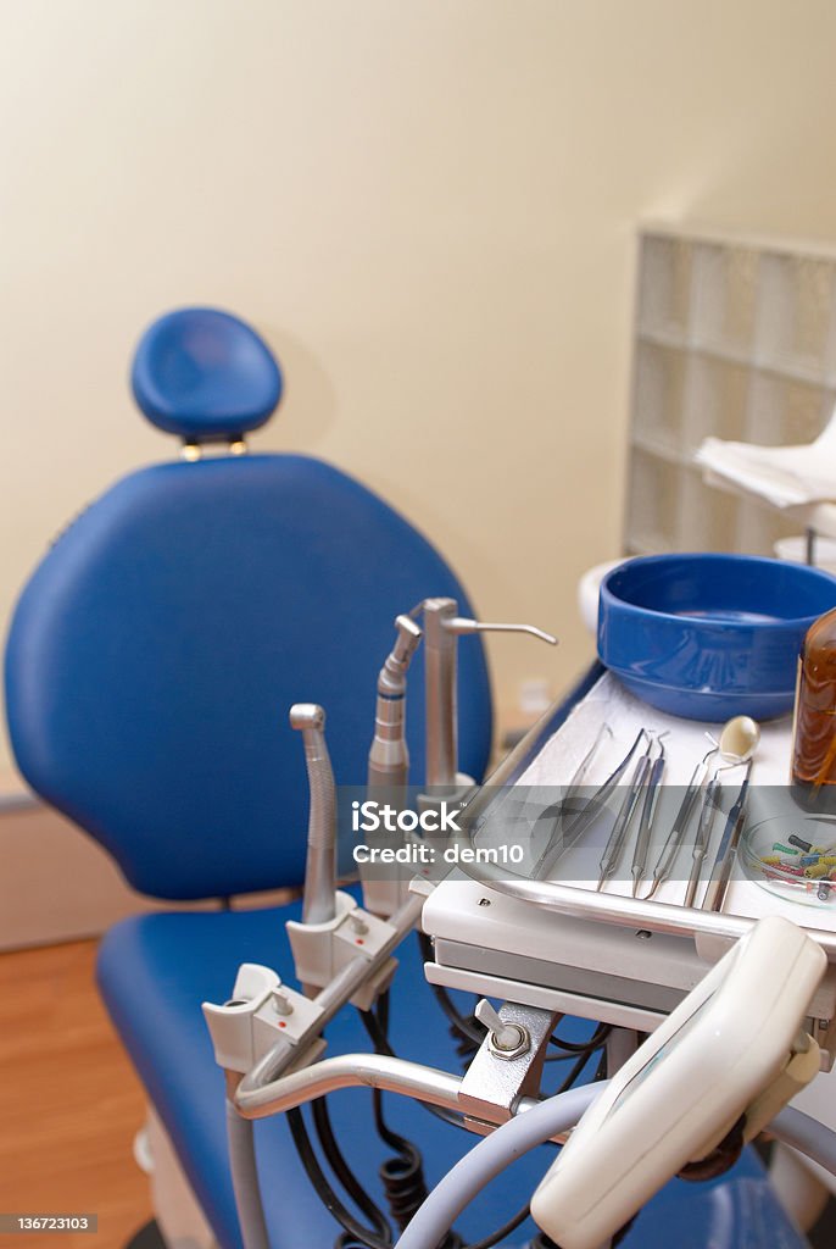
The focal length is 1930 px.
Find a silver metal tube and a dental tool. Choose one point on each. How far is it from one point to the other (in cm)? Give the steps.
Silver metal tube: pixel (355, 1077), depth: about 88.2 cm
Dental tool: pixel (390, 760), depth: about 103.6 cm
Offset in the image plane: about 13.5 cm
Depth offset = 103.6 - 88.2 = 15.4 cm
Total distance = sqrt(offset in the image plane^2 + depth offset^2) = sqrt(13.5^2 + 15.4^2) = 20.5 cm
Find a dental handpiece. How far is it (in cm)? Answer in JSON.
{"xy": [318, 816], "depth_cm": 100.5}
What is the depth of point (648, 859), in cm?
86.7
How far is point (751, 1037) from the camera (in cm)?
69.0
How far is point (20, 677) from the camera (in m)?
1.29
